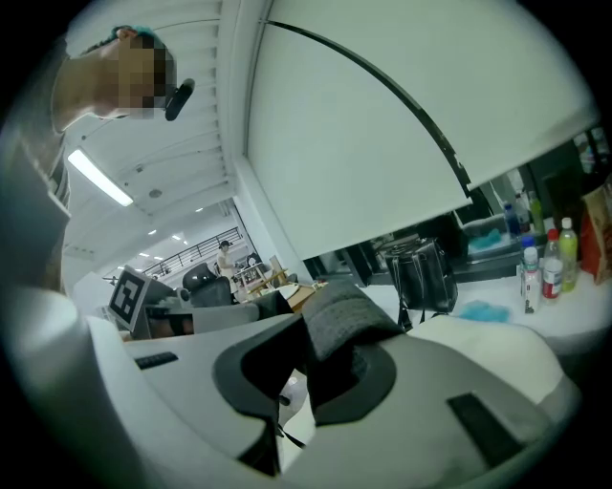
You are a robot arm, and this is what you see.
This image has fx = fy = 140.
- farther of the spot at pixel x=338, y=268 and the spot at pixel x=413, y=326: spot at pixel x=338, y=268
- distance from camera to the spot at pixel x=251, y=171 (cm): 184
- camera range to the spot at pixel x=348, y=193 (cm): 73
